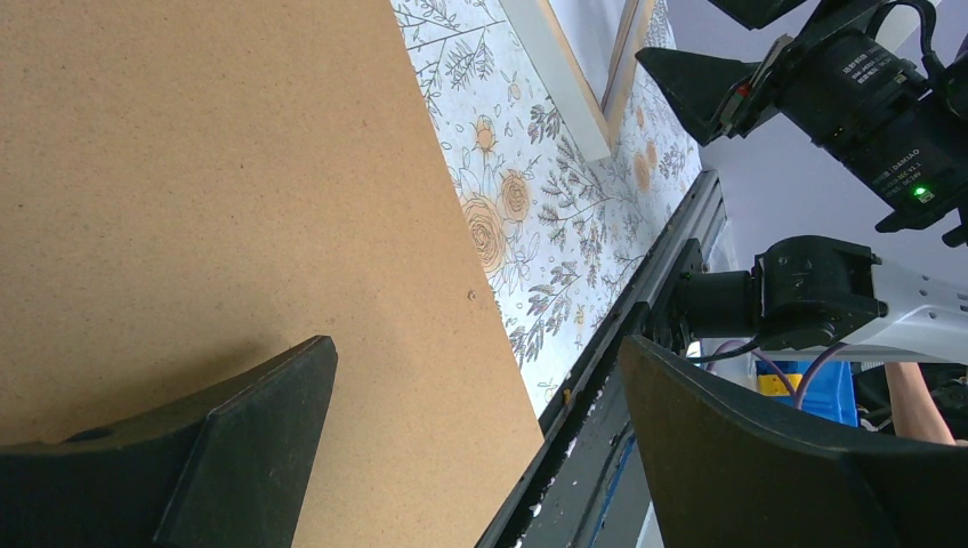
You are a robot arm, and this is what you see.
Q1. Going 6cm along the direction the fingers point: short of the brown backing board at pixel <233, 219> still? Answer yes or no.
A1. no

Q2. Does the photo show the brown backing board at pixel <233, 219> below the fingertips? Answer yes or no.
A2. no

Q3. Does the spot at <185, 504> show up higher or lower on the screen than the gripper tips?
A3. lower

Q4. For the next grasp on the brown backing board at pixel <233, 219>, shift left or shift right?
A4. left

